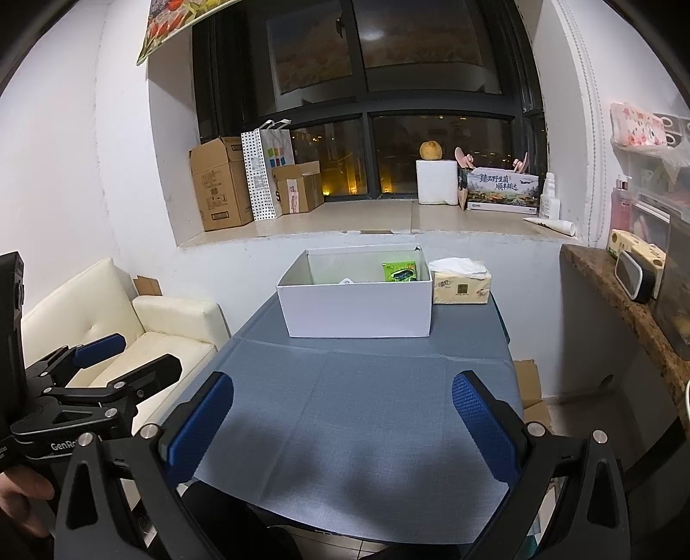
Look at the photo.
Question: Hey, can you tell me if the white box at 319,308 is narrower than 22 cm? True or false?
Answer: False

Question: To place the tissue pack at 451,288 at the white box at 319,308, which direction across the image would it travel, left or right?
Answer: left

